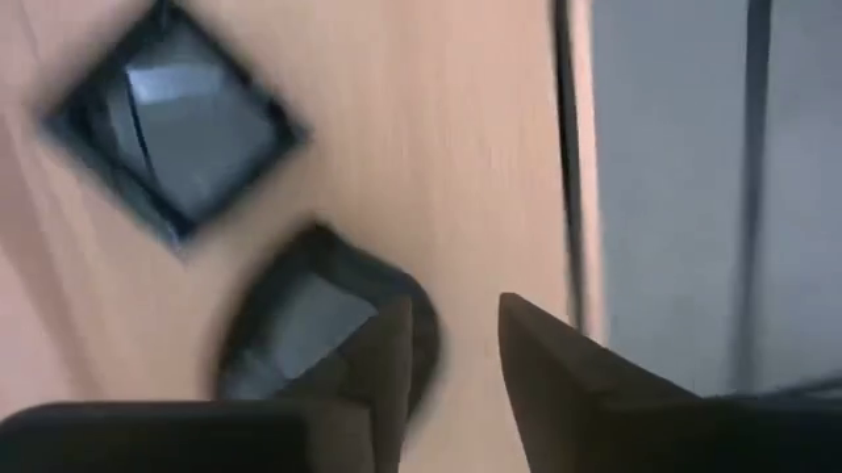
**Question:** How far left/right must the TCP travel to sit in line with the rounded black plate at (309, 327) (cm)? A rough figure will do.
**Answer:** 6 centimeters left.

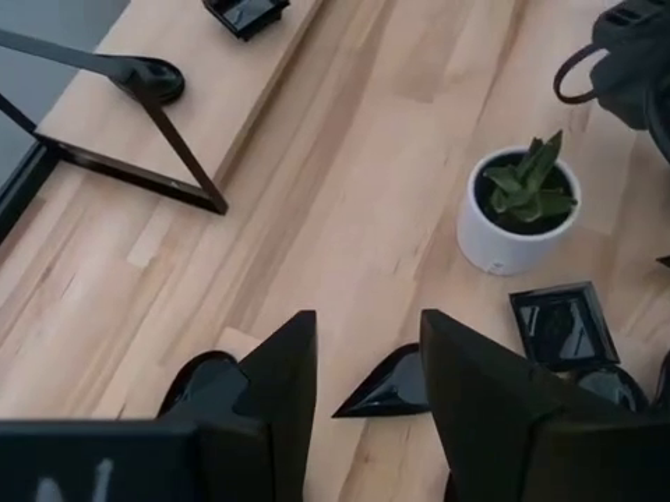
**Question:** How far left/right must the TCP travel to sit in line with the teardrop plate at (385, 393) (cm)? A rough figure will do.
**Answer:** 3 centimeters right.

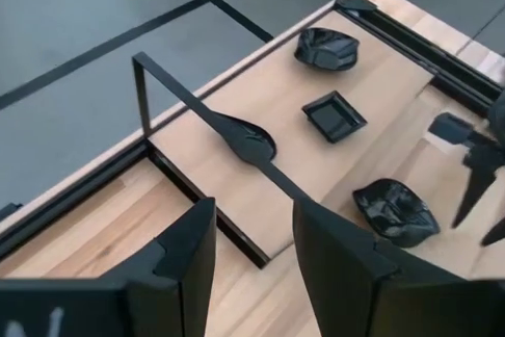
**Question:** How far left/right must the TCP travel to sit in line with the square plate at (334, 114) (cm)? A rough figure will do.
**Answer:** 13 centimeters right.

